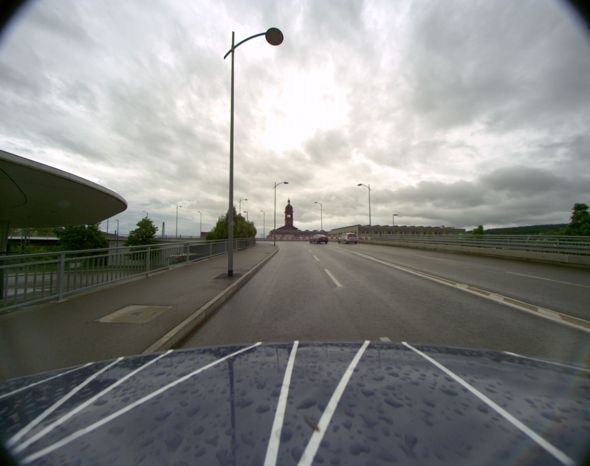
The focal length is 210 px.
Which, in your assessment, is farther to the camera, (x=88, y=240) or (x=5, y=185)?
(x=88, y=240)

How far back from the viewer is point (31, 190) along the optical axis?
9.21m

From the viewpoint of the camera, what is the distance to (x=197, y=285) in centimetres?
632

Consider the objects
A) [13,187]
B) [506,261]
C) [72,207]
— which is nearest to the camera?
[13,187]

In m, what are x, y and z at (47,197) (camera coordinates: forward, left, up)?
(10.27, 11.92, 1.70)

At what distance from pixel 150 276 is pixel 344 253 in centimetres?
1301

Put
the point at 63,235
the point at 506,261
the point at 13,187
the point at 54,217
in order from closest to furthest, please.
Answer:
the point at 13,187, the point at 506,261, the point at 54,217, the point at 63,235

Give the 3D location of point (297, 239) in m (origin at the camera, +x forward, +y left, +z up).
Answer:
(52.11, -0.68, -1.57)

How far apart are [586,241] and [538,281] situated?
6357 mm

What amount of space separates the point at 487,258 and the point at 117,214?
2745 centimetres

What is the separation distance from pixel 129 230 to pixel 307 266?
164ft

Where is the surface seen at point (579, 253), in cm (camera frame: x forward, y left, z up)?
(822, -1135, -80)

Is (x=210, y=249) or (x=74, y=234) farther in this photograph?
(x=74, y=234)

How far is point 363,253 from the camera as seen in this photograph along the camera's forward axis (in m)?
16.0

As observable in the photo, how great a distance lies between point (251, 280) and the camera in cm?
782

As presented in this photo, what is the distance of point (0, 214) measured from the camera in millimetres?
14041

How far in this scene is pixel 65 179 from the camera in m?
9.19

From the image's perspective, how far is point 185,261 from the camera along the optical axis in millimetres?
9075

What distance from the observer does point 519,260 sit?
34.4 ft

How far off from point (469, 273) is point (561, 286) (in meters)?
2.23

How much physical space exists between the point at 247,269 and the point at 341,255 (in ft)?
25.5

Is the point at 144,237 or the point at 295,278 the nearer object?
the point at 295,278

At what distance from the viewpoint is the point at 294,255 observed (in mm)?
16935
